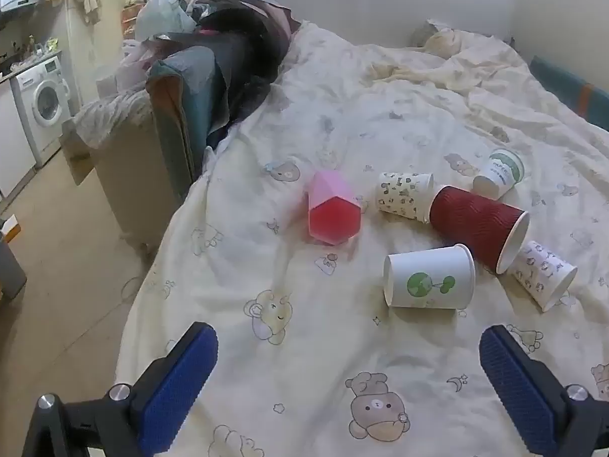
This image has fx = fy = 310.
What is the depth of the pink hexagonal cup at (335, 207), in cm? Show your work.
True size ≈ 5.8 cm
Edges: (309, 208), (360, 207)
Size in pixels = √((360 - 309)² + (208 - 207)²) = 51 px
Depth = focal length × true size / size in pixels = 310 × 5.8 / 51 = 35.3 cm
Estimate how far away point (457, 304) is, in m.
0.290
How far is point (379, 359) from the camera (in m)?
0.272
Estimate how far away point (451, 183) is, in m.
0.491
